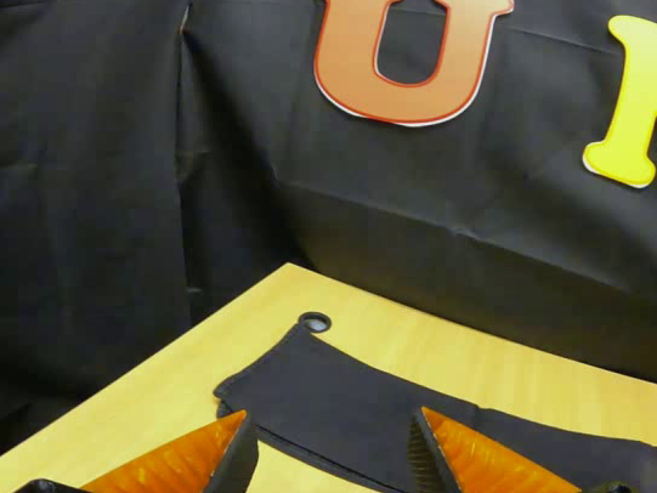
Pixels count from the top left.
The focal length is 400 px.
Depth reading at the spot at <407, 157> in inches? 21.6 in
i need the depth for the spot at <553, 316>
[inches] 21.6 in
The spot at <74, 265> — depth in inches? 27.1 in
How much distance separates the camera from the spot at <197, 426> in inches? 15.0 in
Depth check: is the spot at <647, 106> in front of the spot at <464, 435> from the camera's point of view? Nope
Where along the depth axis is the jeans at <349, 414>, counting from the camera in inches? 16.9 in
